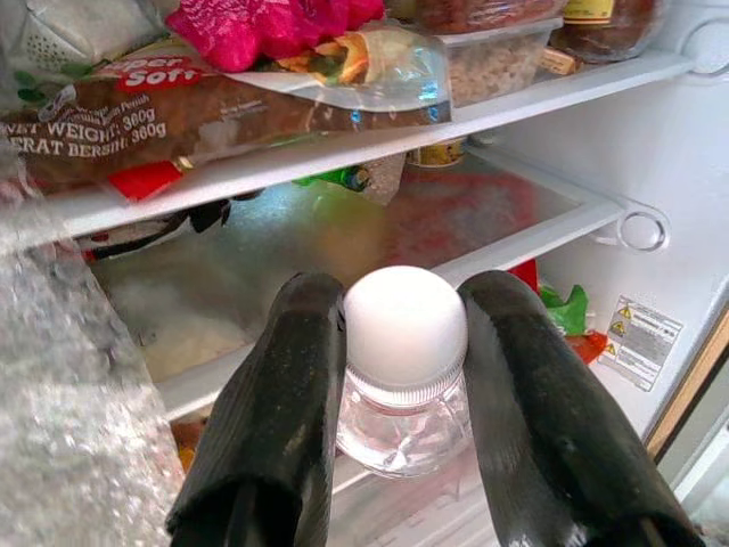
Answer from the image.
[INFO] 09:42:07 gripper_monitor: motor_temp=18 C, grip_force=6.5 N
Q1. Measure the straight-line distance from the surface at 124,215 to the spot at pixel 404,370.
A1. roughly 7.0 inches

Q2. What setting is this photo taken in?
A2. Inside an open fridge

Q3. Estimate the distance between the camera and the surface at 124,215.
A3. About 8.4 inches.

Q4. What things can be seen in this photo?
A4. A clear container with a white cap between black gripper fingers, shelves, a brown food packet labelled Super Soft, a bright pink item, plastic tubs, a jar, and a warning label.

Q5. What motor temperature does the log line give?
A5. The log line gives a motor temperature of 18 C.

Q6. The spot at pixel 404,370 is how far from the camera?
A6. It's roughly 3.5 inches from the lens.

Q7. Estimate how far from the lens the surface at 402,197 is.
A7. It's roughly 22.1 inches from the lens.

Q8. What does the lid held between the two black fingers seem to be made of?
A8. White plastic

